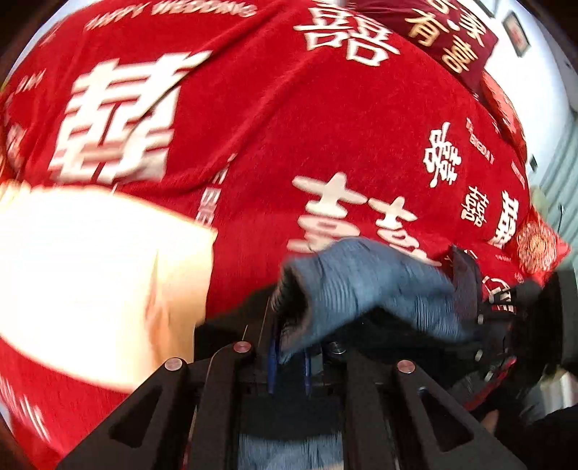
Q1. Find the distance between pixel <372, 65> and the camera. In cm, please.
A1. 36.1 cm

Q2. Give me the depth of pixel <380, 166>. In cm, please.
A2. 46.9 cm

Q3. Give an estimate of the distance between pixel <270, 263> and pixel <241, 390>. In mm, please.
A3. 283 mm

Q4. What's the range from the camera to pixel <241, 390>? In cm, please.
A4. 6.2 cm

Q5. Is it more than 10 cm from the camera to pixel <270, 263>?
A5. yes

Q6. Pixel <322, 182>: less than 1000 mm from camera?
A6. yes

